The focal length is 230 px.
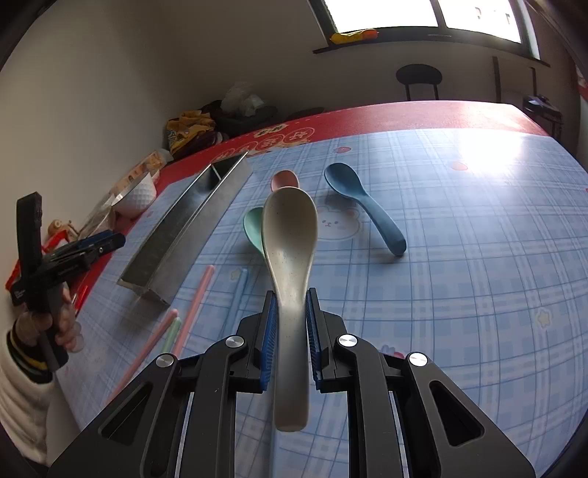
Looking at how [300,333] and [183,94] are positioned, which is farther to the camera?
[183,94]

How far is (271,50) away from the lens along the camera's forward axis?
906 millimetres

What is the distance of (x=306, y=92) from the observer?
1059 mm

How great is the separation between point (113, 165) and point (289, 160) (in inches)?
34.09

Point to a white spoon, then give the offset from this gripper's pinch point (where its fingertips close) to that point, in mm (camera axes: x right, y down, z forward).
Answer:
[290,235], offset (0, -42, 10)

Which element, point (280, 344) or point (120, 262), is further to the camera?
point (120, 262)

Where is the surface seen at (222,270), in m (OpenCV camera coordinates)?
(-0.073, 0.028, 0.239)

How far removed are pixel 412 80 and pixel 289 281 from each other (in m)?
1.221

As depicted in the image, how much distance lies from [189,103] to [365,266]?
1426 mm

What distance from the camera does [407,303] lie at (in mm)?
143

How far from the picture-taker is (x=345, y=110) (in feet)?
1.597

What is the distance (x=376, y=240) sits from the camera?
19.2 centimetres

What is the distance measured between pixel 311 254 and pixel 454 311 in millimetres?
110

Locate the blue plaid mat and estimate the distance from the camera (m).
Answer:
(459, 257), 0.146 m

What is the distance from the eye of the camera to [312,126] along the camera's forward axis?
46.5 centimetres

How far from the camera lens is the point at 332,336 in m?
0.082

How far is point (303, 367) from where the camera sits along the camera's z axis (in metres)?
0.094

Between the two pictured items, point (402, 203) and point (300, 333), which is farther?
point (402, 203)

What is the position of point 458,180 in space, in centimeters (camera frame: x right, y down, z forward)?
(19.4, -7.4, 20.1)
